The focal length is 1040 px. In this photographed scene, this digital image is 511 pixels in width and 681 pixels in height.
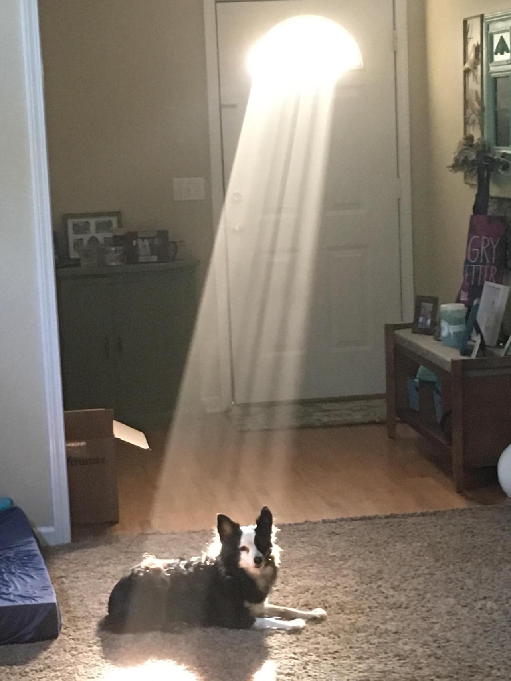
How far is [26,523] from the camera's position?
3.60 metres

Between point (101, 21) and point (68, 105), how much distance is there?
46 centimetres

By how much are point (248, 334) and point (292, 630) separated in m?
2.83

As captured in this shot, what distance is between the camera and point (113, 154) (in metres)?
5.46

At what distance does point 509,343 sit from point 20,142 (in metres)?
2.05

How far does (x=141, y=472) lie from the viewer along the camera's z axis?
15.3 feet

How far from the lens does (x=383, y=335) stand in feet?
19.0

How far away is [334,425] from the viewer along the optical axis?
5.28 meters

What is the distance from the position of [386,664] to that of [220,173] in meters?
3.30

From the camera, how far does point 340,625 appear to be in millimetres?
3006

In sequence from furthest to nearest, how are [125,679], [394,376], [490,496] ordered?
[394,376], [490,496], [125,679]

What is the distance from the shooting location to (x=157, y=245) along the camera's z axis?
5340 millimetres

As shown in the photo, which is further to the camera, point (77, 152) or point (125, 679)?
point (77, 152)

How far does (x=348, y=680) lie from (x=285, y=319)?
3.15 metres

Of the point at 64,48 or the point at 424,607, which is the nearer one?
the point at 424,607

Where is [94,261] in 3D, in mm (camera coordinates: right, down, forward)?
(-816, -400, 5289)

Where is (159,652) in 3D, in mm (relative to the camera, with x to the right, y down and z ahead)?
(-265, 862, 2879)

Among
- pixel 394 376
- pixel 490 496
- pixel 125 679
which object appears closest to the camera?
pixel 125 679

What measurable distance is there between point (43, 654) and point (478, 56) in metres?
3.34

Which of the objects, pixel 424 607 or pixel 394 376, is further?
pixel 394 376

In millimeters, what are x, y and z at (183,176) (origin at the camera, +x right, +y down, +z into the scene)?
(-381, -870, 5527)

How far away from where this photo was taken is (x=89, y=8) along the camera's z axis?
17.4ft

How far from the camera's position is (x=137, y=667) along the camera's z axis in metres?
2.80
